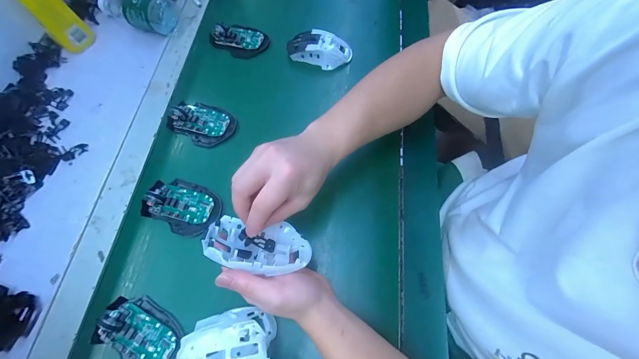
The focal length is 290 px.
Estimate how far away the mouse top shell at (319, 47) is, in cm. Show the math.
Endpoints: (289, 41), (351, 59)
Actual span: about 11.8 cm
Apparent span = sqrt((351 - 289)^2 + (59 - 41)^2) = 65 px
Depth = focal length * actual span / apparent span = 290 * 11.8 / 65 = 52.6 cm
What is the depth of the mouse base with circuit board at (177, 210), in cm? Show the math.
Endpoints: (150, 187), (214, 222)
Actual span: about 10.6 cm
Apparent span = sqrt((214 - 150)^2 + (222 - 187)^2) = 73 px
Depth = focal length * actual span / apparent span = 290 * 10.6 / 73 = 42.1 cm
